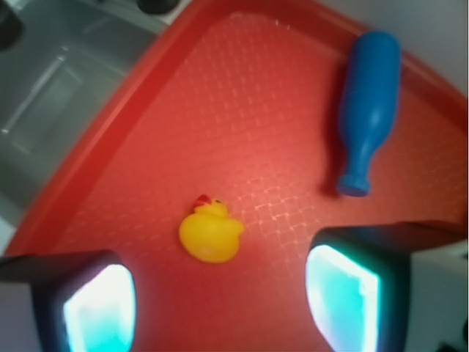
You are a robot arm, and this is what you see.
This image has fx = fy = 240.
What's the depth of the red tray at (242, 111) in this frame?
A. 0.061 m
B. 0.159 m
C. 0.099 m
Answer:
B. 0.159 m
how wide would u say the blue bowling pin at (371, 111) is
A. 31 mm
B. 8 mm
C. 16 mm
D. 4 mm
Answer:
A. 31 mm
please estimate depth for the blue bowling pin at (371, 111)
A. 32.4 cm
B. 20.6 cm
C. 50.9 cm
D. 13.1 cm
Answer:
D. 13.1 cm
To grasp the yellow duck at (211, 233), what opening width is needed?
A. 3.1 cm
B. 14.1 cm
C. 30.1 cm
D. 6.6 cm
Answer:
A. 3.1 cm
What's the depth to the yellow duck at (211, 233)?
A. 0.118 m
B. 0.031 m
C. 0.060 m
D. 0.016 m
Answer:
A. 0.118 m
